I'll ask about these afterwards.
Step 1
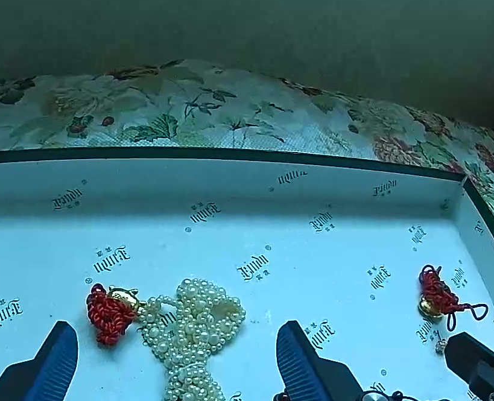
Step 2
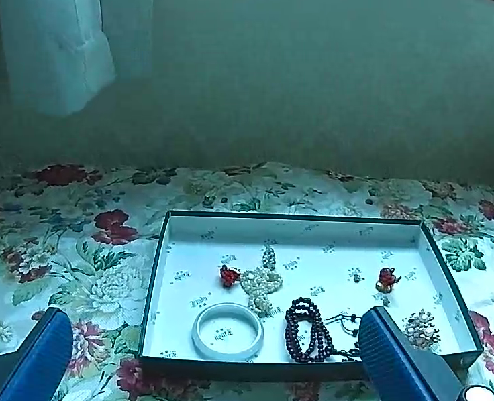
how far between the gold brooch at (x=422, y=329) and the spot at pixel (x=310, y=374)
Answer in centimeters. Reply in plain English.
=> They're about 13.6 centimeters apart.
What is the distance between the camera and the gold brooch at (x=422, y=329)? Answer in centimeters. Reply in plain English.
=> Somewhere near 38.7 centimeters.
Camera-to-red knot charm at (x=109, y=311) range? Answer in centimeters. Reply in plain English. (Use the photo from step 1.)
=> It's 14.1 centimeters away.
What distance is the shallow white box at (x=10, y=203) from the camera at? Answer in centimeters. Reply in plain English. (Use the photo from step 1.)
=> Roughly 17.5 centimeters.
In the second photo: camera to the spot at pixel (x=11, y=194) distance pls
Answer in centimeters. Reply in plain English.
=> 57.9 centimeters from the camera.
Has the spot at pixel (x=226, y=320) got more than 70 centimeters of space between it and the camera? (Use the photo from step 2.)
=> No.
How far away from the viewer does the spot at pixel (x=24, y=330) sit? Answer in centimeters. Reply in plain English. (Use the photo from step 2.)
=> 36.4 centimeters.
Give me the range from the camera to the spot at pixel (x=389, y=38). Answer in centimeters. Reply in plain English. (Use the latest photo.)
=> 63.2 centimeters from the camera.
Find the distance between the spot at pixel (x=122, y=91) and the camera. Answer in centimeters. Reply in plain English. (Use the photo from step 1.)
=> The spot at pixel (x=122, y=91) sits about 28.9 centimeters away.
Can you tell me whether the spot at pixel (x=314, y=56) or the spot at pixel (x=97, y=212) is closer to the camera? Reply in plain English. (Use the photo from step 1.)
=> It's the spot at pixel (x=97, y=212).
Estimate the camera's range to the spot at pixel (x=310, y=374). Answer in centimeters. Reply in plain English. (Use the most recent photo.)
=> Maybe 34.1 centimeters.
